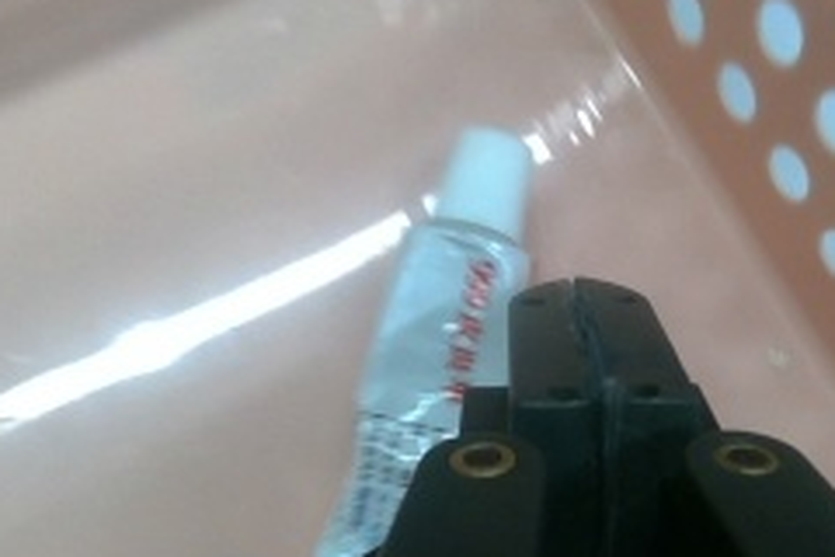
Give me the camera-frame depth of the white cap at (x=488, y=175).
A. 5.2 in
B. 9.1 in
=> A. 5.2 in
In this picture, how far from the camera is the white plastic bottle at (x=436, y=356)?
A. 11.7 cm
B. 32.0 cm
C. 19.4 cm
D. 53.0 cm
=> A. 11.7 cm
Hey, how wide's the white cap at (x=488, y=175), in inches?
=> 0.6 in
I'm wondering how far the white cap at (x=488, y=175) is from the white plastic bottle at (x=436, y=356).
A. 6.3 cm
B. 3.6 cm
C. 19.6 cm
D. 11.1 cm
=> B. 3.6 cm
